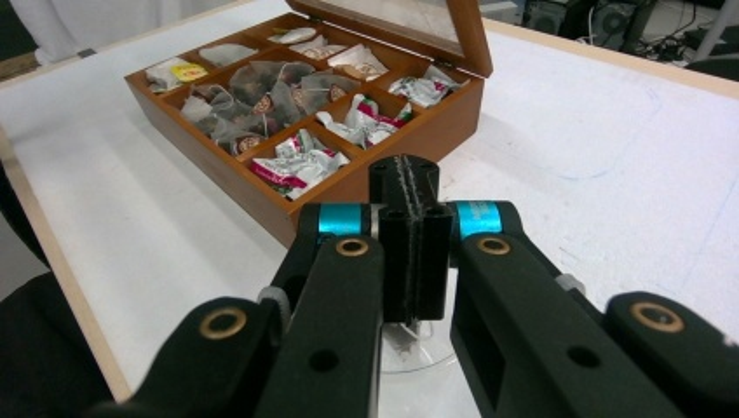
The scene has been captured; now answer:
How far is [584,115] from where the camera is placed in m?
0.345

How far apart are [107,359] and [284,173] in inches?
5.85

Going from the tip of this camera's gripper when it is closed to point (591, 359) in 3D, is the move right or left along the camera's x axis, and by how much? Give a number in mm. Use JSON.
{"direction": "right", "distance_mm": 22}

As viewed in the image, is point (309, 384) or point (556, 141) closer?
point (309, 384)

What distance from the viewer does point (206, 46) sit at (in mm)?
383

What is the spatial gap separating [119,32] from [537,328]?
1879 millimetres

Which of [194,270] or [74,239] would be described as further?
[74,239]

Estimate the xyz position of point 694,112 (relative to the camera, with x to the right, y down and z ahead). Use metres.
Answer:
(0.292, -0.086, 0.338)

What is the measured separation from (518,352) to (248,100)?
1.060 ft

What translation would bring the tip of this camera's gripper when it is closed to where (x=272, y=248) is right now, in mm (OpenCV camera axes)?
(-75, 21, 149)

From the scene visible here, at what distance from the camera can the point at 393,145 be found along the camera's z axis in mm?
251

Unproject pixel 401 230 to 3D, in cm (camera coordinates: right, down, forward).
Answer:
(0.8, 0.5, 9.1)

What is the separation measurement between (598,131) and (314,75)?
9.83 inches

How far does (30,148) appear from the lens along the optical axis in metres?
0.368

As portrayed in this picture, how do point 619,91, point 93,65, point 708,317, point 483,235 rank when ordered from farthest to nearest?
1. point 93,65
2. point 619,91
3. point 708,317
4. point 483,235

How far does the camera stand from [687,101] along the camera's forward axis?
13.76 inches

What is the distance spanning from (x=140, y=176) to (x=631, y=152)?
412mm

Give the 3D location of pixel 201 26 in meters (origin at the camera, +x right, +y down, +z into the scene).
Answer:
(-0.250, -0.270, 0.559)

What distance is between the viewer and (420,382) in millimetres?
195

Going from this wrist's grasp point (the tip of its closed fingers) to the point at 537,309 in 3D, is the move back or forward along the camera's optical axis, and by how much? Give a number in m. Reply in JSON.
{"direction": "back", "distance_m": 0.053}

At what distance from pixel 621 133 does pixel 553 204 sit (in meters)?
0.117

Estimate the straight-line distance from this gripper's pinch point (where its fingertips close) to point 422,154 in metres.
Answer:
0.184

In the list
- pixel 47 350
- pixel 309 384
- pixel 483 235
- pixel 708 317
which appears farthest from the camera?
pixel 47 350

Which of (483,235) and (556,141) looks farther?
(556,141)

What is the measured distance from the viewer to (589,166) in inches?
11.70

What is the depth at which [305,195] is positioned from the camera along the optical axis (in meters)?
0.222

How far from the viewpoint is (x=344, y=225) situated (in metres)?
0.096
